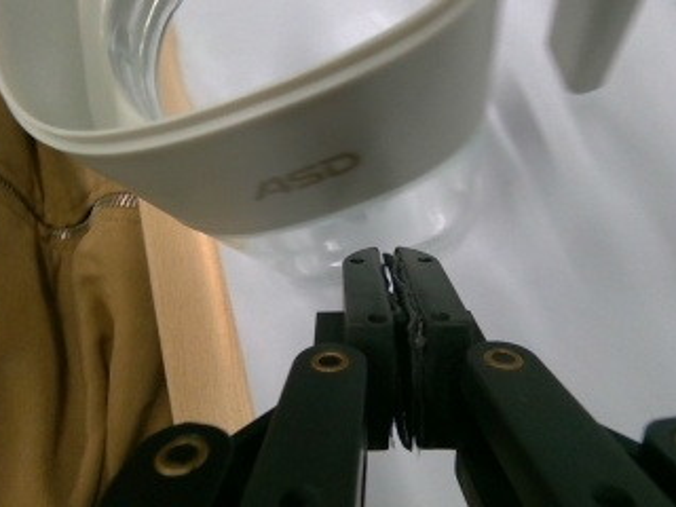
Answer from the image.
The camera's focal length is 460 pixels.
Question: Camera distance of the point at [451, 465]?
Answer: Close to 132mm.

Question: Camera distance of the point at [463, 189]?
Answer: Close to 149mm.

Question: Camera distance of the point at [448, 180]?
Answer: Close to 151mm.

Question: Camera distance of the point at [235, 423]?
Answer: Close to 148mm.

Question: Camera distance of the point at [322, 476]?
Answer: Close to 49mm.

